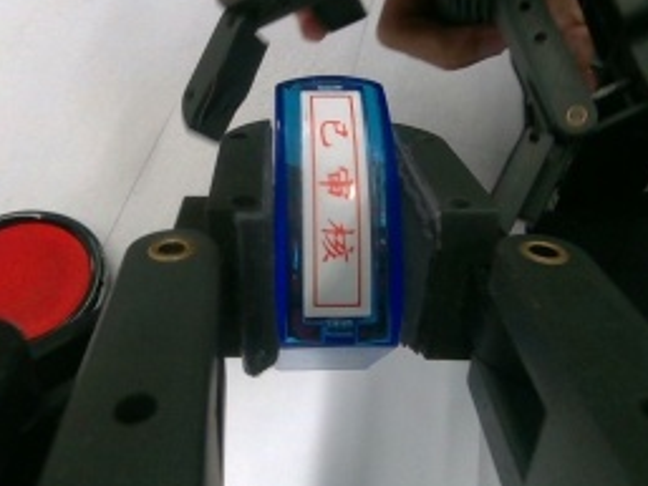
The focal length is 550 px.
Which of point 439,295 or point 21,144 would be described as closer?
point 439,295

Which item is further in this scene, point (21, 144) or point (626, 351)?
point (21, 144)

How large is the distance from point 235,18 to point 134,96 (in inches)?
5.97

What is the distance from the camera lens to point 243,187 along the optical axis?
9.2 cm

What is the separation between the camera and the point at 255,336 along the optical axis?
0.095m

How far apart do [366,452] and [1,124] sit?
24.2 cm

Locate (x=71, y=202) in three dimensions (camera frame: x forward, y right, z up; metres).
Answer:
(0.257, -0.122, 0.019)

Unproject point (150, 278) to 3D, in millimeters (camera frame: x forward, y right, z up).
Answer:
(73, -24, -5)

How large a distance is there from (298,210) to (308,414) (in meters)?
0.144

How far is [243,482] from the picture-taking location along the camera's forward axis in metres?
0.206

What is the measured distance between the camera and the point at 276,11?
0.171 m

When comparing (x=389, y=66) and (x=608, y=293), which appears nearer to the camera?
(x=608, y=293)

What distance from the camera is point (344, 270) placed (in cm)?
10.0

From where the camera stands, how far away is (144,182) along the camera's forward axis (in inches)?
10.60

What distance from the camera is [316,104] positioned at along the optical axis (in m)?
0.109

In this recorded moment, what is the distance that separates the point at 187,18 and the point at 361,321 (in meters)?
0.303

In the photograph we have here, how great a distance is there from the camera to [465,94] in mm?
341

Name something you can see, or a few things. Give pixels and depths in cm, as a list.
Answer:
- blue stamp [336, 222]: 10.1 cm
